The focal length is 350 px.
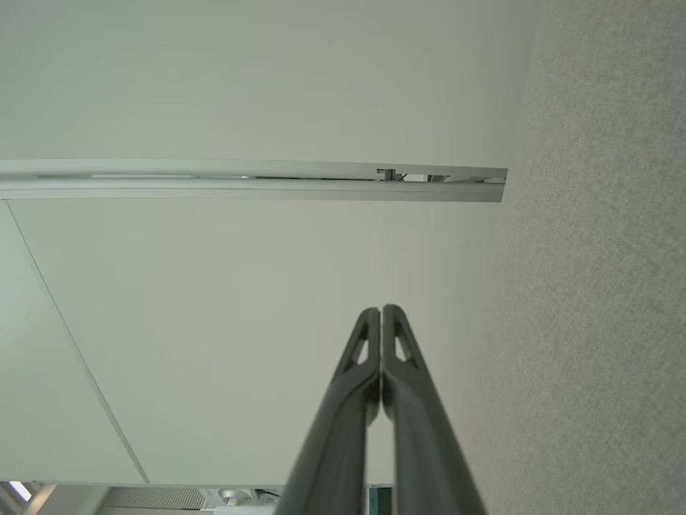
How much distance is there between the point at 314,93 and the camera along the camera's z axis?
538mm

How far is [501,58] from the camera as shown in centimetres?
50.4

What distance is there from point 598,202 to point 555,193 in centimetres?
5.6

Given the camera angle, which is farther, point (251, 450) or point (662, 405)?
point (251, 450)

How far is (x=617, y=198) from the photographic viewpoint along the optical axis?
0.178m

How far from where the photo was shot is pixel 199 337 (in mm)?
785

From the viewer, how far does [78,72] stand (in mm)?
545

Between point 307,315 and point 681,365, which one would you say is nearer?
point 681,365

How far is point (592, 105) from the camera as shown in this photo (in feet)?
0.686

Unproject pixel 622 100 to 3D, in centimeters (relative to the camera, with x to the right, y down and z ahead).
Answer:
(15.5, -8.7, 17.7)

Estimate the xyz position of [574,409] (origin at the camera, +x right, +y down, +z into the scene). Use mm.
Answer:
(147, 98, 210)

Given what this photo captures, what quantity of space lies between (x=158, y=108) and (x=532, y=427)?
644mm

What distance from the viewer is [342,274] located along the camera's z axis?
0.687 metres

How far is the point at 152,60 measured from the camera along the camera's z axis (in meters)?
0.533

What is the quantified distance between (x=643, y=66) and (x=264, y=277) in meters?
0.634

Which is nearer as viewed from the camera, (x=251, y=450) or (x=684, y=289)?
(x=684, y=289)

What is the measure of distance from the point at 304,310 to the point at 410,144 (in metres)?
0.391

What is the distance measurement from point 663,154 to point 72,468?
1.461 m

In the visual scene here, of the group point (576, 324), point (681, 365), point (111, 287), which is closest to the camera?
point (681, 365)

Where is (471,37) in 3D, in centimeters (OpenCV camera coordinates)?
(18.6, -32.0, 48.9)

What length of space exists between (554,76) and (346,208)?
0.391 metres

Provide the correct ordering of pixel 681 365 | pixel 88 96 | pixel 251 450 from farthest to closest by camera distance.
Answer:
pixel 251 450 > pixel 88 96 > pixel 681 365

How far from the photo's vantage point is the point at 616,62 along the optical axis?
185 millimetres
